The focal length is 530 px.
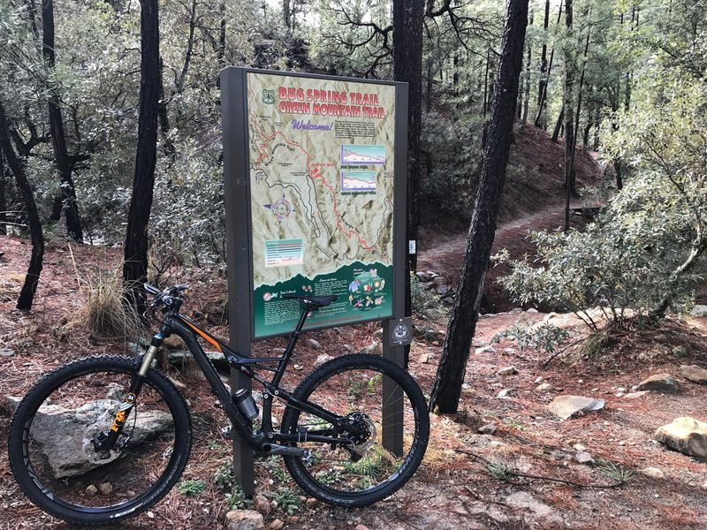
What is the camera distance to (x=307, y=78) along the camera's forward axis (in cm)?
294

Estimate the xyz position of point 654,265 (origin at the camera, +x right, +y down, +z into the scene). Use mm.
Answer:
(3921, 6, 6879)

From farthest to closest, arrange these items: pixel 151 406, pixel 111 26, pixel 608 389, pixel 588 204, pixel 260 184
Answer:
1. pixel 588 204
2. pixel 111 26
3. pixel 608 389
4. pixel 151 406
5. pixel 260 184

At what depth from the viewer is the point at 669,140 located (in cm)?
784

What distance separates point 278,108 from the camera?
286 centimetres

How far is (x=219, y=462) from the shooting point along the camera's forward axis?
3.30 meters

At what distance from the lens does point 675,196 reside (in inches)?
295

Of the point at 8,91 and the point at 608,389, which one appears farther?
the point at 8,91

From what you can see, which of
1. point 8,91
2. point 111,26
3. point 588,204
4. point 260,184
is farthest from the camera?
point 588,204

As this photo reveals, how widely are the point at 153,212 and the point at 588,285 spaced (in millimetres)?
5905

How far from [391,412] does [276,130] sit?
6.19 ft

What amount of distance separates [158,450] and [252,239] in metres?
1.52

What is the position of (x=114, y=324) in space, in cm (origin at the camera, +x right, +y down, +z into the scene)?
(-206, 51, 455)

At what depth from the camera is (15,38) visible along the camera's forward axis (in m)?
7.07

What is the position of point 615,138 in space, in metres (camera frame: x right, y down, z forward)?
(4.42, -2.14, 8.90)

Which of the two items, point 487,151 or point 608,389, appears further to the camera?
point 608,389

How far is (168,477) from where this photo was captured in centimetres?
276

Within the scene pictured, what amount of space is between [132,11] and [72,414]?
515 inches

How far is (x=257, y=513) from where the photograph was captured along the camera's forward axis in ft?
9.25

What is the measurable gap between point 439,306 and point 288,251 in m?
8.20

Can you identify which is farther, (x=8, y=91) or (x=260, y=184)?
(x=8, y=91)

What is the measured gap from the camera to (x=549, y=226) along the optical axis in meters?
23.6

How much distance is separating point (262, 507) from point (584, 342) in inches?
231
